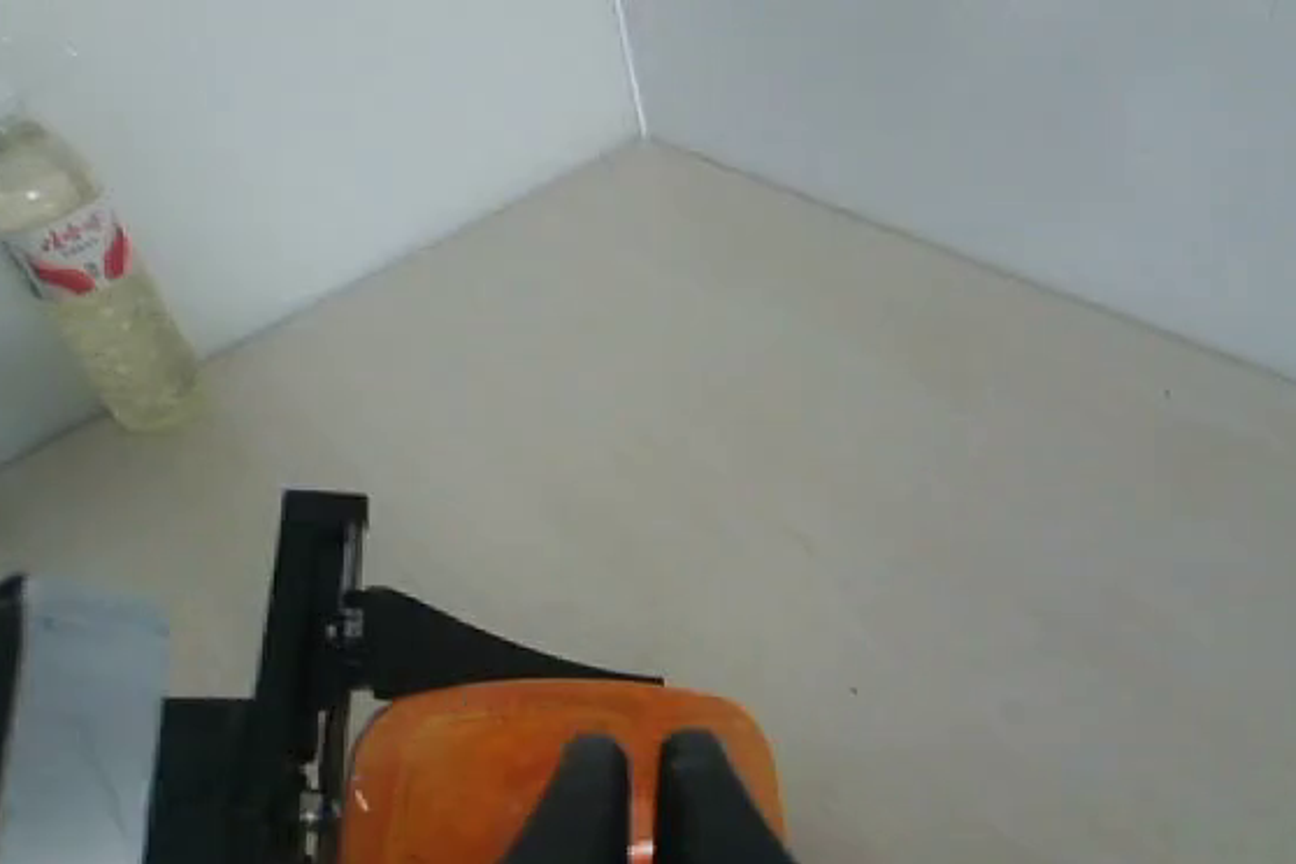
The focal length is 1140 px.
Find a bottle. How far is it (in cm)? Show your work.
Pixel: (52, 214)
Endpoints: (27, 278), (117, 220)
Apparent span = √((117 − 27)² + (278 − 220)²) = 107 px
Actual span ≈ 5.8 cm
Distance from the camera = focal length × actual span ÷ apparent span = 1140 × 5.8 ÷ 107 = 61.8 cm
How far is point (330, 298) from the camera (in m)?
0.83
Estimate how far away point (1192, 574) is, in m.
0.47
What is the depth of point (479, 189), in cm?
84.3
